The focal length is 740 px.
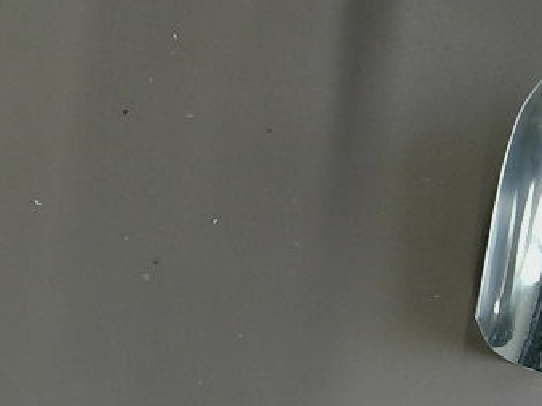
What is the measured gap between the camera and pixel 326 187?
1.136ft

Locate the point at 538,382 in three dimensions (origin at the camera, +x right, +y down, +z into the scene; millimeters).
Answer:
(121, 82, 324)

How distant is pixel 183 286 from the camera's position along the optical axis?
34.9 centimetres

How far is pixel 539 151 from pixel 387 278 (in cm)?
8.8

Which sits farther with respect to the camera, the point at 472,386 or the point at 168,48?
the point at 168,48

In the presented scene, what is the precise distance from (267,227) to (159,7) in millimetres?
120

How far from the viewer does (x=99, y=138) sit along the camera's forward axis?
0.362 metres

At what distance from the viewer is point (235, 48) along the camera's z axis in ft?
1.179

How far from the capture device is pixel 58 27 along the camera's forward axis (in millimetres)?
371

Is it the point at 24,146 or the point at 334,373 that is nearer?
the point at 334,373

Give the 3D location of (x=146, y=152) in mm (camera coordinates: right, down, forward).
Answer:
(-59, -24, 359)

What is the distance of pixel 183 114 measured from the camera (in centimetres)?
35.9

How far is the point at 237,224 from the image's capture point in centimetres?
34.9

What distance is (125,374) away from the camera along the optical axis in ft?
1.139

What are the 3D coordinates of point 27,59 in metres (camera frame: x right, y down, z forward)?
(-0.117, -0.069, 0.371)

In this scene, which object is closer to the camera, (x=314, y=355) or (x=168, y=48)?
(x=314, y=355)

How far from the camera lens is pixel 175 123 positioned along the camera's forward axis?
35.9cm

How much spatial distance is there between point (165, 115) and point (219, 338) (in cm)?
10.9

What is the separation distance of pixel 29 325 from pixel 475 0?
0.260m

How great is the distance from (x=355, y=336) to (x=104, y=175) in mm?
141

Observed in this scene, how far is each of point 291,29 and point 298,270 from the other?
0.115 metres
